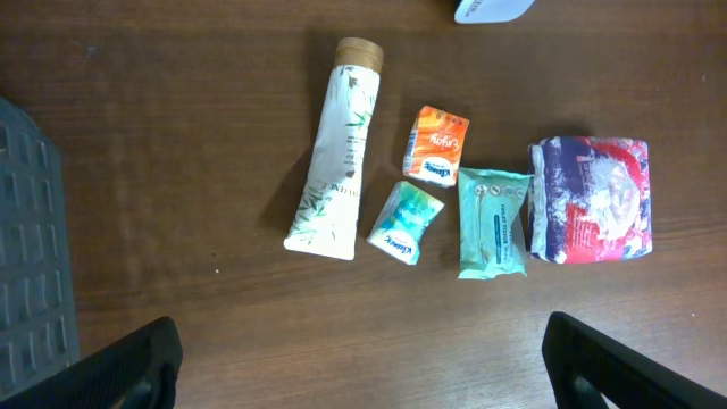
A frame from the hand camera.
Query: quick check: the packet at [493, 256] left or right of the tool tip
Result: right
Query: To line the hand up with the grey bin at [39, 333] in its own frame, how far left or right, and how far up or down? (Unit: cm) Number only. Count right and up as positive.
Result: (-23.4, -12.6)
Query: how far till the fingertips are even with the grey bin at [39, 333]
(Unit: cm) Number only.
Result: 12.4
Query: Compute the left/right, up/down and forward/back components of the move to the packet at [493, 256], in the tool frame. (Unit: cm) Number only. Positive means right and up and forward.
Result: (13.3, -14.3, 24.8)
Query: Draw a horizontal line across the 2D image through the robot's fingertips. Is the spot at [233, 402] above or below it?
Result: below
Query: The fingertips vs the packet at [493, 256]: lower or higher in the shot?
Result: lower
